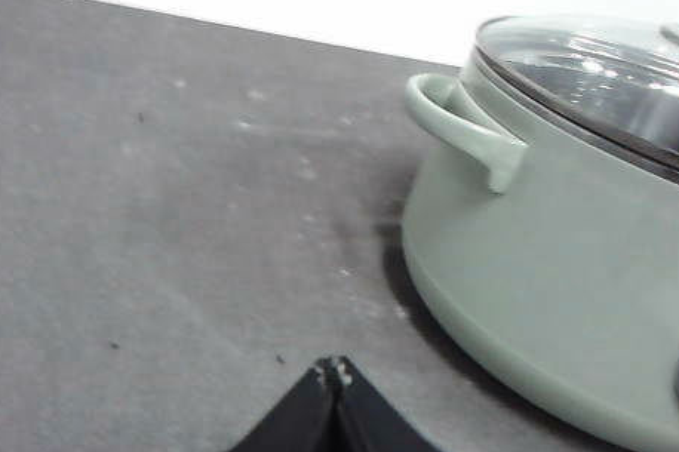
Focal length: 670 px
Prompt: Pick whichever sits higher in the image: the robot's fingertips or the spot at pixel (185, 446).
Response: The robot's fingertips.

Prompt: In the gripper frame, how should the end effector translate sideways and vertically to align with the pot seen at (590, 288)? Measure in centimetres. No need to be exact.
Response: Right 10 centimetres, down 4 centimetres.

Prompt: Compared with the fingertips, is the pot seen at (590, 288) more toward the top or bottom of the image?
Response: Top.

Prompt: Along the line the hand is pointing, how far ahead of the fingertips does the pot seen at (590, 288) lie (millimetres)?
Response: 129 millimetres.

